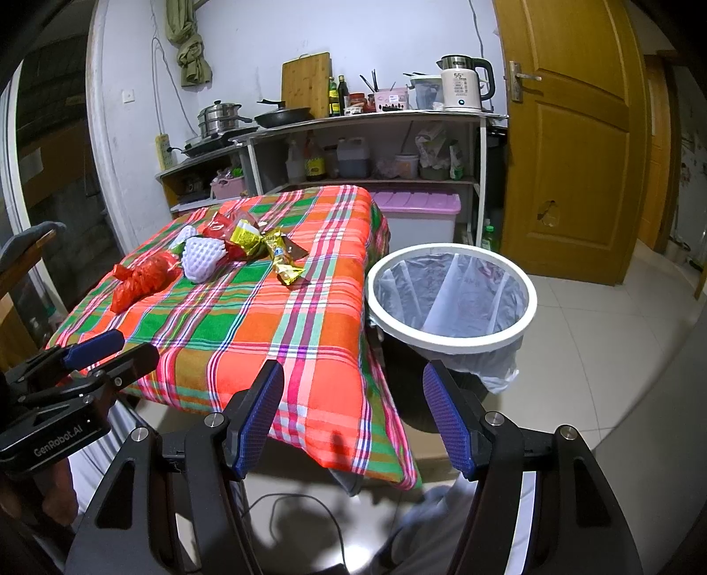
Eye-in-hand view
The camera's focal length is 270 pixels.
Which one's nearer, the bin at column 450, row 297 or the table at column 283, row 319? the table
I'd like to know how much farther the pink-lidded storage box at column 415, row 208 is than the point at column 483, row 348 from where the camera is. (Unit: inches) 31.7 inches
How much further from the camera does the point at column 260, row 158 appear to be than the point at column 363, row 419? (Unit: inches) 38.1 inches
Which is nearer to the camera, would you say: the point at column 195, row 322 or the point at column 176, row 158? the point at column 195, row 322
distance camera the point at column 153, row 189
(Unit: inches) 48.3 inches
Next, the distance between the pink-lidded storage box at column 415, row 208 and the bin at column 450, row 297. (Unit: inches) 27.6 inches
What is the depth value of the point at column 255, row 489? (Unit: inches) 21.1 inches
